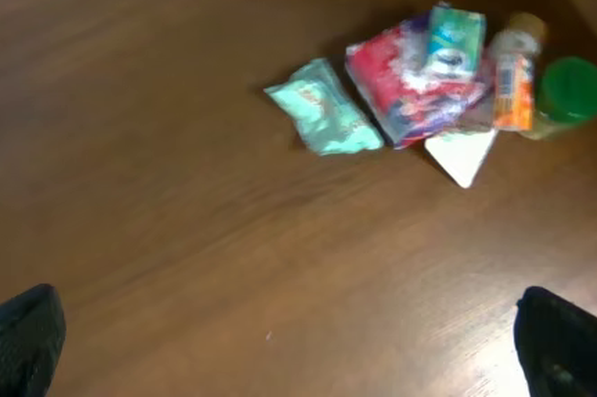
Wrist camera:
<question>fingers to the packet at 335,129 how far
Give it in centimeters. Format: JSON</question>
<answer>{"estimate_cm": 40.2}</answer>
